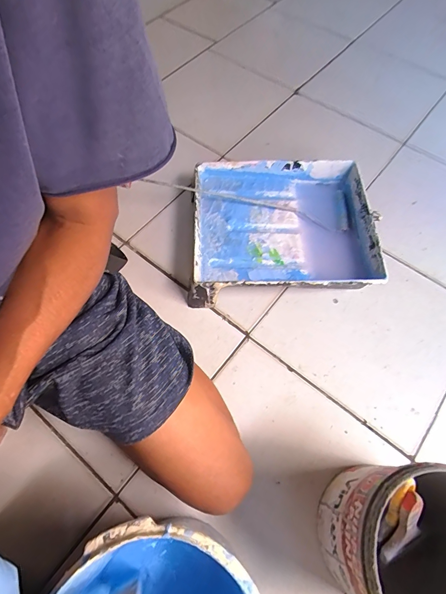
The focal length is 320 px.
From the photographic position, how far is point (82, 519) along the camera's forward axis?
46.8cm

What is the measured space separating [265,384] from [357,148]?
27.52 inches

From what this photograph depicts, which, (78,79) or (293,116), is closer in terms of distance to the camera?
(78,79)

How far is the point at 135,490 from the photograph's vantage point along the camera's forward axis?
0.482 m

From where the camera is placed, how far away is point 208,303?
0.599 meters

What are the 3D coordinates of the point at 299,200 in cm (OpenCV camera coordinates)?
(16.3, -20.5, 68.7)

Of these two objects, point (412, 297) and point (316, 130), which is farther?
point (316, 130)

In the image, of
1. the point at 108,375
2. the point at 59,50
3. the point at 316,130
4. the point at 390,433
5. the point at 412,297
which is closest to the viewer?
the point at 59,50

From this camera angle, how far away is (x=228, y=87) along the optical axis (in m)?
0.846

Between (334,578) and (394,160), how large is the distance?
82.6 centimetres

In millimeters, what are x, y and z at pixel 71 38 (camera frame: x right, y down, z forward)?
(-81, -139, 174)

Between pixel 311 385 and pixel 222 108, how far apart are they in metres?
0.761

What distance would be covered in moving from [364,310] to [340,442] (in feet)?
0.777

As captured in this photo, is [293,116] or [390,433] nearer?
[390,433]

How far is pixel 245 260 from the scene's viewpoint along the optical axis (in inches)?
24.16

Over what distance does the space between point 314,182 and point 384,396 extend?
17.76 inches

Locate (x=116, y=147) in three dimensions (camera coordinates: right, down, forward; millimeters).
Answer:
(-79, -111, 241)

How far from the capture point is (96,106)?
210 millimetres

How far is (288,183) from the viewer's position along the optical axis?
694mm

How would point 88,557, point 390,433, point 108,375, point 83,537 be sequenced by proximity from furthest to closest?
point 390,433 > point 83,537 > point 108,375 > point 88,557

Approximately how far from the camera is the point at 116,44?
0.613 ft

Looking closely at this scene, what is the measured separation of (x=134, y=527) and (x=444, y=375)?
527 mm

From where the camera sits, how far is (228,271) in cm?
60.0
